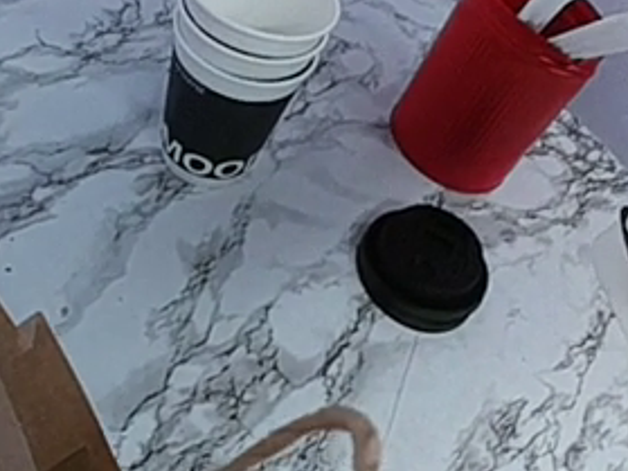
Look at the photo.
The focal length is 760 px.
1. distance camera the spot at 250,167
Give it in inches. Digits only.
19.8
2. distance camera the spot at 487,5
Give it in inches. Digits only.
18.8
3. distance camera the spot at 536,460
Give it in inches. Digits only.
18.1
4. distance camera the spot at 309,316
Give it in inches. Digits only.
18.3
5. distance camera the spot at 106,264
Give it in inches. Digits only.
17.2
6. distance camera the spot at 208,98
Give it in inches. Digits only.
16.7
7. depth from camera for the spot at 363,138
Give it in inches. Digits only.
22.7
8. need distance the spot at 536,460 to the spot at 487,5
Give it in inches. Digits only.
11.7
